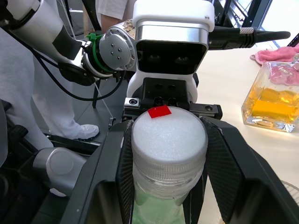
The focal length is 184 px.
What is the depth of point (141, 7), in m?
0.09
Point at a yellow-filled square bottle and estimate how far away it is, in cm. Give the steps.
Pixel: (274, 100)
Endpoints: (270, 61), (270, 129)
Span in pixels = 129 - 61 = 68 px
Real span ≈ 13.3 cm
Distance = focal length * real span / span in pixels = 184 * 13.3 / 68 = 36.0 cm
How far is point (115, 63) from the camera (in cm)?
26.2
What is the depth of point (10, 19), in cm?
22.1
